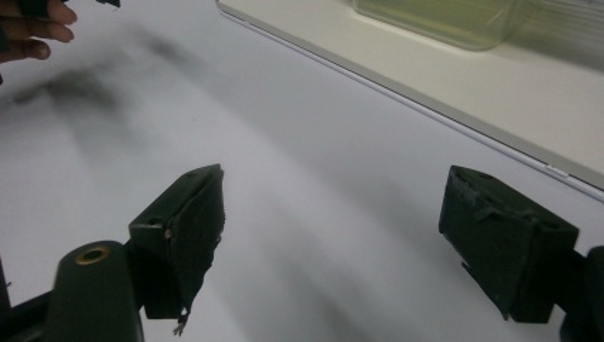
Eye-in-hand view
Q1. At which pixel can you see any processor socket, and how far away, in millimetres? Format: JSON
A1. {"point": null, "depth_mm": null}

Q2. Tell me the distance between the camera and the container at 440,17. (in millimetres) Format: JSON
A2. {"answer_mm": 217}

